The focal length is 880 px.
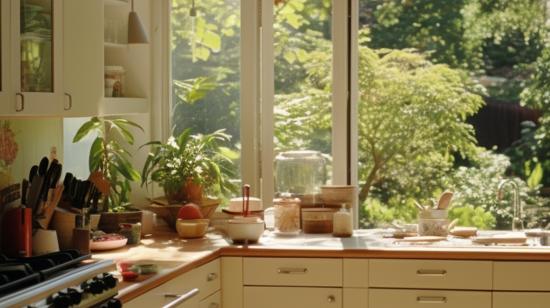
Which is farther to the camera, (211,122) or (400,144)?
(400,144)

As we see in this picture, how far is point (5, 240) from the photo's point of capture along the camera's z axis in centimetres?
328

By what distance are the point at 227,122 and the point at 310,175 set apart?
54 centimetres

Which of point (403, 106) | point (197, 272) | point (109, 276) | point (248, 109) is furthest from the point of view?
point (403, 106)

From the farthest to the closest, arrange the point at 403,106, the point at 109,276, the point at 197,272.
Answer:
the point at 403,106
the point at 197,272
the point at 109,276

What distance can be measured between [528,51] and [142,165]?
605 cm

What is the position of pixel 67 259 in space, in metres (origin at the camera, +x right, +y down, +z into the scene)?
(-0.72, 0.37, 3.16)

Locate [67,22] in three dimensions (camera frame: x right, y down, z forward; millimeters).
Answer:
(-815, -519, 3559)

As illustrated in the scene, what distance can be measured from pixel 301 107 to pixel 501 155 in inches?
182

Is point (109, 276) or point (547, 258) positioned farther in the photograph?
point (547, 258)

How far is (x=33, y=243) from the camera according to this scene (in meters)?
3.39

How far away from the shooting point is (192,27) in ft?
13.7

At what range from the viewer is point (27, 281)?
2.80m

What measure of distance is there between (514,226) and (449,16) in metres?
5.63

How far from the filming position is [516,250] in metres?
3.86

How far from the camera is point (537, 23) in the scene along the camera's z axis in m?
9.40

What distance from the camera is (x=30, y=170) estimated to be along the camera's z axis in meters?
3.85

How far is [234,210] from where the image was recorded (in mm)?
4454

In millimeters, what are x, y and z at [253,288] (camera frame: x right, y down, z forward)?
(-96, 618, 4077)

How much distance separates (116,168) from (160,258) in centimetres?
83

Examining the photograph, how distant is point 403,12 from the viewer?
32.0ft

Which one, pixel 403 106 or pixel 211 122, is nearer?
pixel 211 122

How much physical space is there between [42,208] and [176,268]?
561mm
